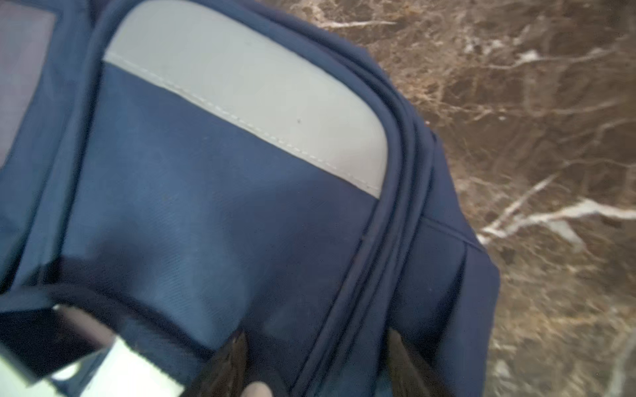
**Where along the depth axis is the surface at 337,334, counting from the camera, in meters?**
Around 0.093 m.

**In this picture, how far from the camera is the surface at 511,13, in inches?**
Around 5.4 in.

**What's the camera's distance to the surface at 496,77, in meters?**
Around 0.134 m.

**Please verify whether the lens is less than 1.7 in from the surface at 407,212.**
No.

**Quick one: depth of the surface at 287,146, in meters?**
Around 0.095 m.

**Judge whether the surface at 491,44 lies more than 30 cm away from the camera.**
No.

